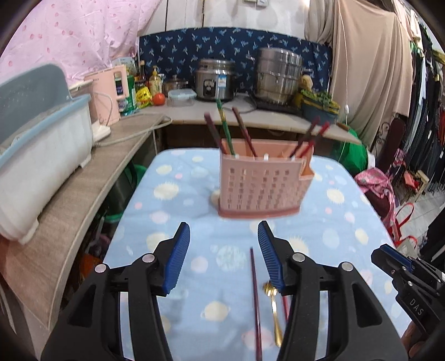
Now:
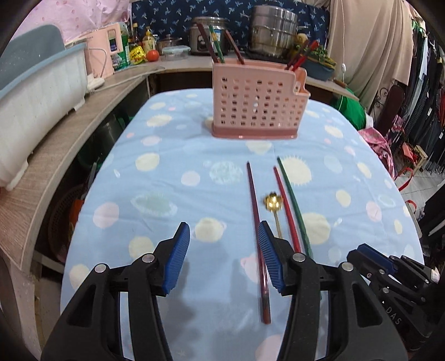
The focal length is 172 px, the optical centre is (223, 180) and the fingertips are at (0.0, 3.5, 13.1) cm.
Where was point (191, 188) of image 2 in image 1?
[200, 274]
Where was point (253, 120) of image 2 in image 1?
[258, 205]
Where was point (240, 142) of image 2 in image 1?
[245, 224]
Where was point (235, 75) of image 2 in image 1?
[243, 167]
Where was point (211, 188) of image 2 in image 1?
[217, 275]
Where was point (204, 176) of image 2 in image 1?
[211, 262]
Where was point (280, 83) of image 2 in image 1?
[286, 171]
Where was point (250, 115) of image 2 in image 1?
[255, 200]
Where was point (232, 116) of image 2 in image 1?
[238, 201]
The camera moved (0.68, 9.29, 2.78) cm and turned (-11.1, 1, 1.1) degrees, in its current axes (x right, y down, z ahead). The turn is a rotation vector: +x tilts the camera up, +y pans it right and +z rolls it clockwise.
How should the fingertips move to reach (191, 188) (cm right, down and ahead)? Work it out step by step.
Same point in image 1: (200, 274)
Lens distortion: too large to triangulate
Depth by eye ≈ 24.6 cm
Right of the camera = (x - centre x) × depth / focal length = (191 - 223) × 24.6 / 172 = -4.6 cm
Down from the camera = (y - centre y) × depth / focal length = (188 - 180) × 24.6 / 172 = 1.1 cm
From the fingertips = (right, down, depth) - fingertips = (-4.6, 1.1, 24.6) - (0.0, 3.5, 13.1) = (-4.6, -2.4, 11.5) cm
Would closing now pinch that exact spot? no
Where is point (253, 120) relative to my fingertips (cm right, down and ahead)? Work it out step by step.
Same point in image 1: (258, 205)
Lens distortion: too large to triangulate
Depth by eye ≈ 30.1 cm
Right of the camera ≈ 5.6 cm
Down from the camera ≈ -11.0 cm
From the fingertips = (right, down, depth) - fingertips = (5.6, -11.0, 30.1) - (0.0, 3.5, 13.1) = (5.6, -14.5, 17.0) cm
Would closing now pinch that exact spot? no
